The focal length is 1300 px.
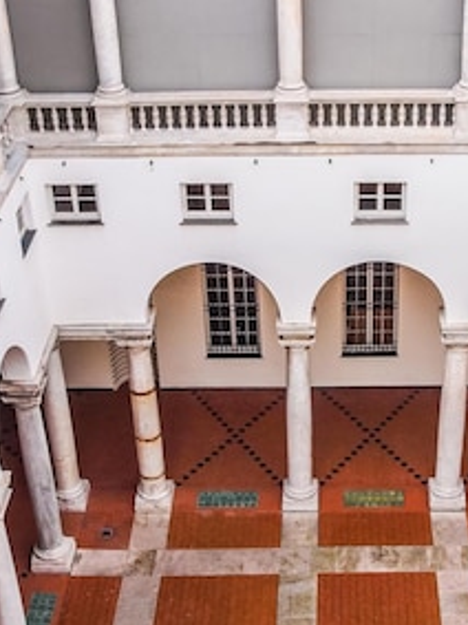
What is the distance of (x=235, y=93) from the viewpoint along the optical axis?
82.0ft

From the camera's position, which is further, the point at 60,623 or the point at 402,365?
the point at 402,365

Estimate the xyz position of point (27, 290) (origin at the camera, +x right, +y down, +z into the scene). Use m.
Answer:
(-3.93, -0.42, 25.30)

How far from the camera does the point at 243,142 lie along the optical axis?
24782 millimetres

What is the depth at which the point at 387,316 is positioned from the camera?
31803mm

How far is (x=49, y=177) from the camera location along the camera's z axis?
2553 cm

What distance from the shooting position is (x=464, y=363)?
89.6ft

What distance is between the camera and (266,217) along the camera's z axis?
25742mm

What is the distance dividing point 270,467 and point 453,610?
612cm

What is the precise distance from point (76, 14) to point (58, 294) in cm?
564

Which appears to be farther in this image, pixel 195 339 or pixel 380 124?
pixel 195 339

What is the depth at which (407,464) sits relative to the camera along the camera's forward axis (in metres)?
30.1

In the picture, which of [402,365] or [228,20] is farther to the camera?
[402,365]

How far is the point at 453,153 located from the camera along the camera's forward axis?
24660 millimetres

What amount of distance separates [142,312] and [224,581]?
588cm

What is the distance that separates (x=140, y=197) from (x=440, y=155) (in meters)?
5.90

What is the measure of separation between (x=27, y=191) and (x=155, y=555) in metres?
8.40

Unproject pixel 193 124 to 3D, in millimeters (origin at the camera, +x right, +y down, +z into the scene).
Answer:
(-777, -3622, 25354)

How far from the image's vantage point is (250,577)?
27294 millimetres

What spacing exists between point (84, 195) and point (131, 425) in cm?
798

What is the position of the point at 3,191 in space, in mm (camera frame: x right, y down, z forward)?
(-4075, -2151, 23556)
